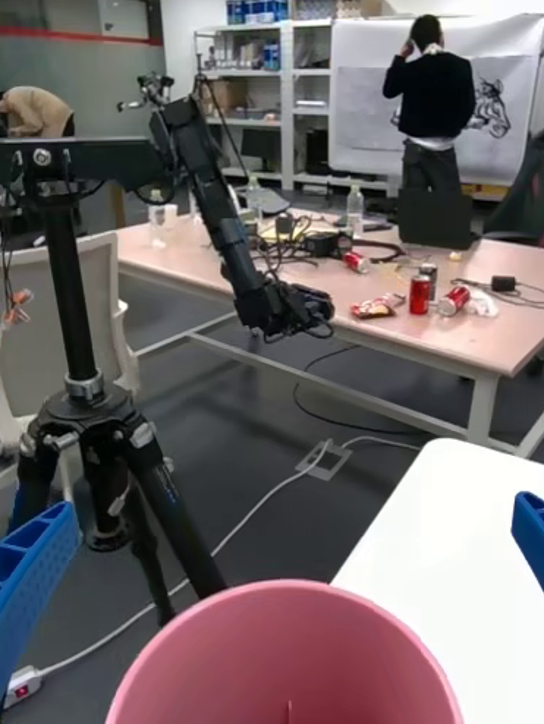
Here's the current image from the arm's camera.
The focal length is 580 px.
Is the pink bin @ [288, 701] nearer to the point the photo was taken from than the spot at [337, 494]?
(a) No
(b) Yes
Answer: b
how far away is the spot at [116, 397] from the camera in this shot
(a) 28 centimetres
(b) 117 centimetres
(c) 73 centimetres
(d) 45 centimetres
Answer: c
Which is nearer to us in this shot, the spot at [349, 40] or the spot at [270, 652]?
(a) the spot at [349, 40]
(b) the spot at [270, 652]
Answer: b
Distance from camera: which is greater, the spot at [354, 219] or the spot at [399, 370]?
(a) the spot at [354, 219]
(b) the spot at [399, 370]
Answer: b
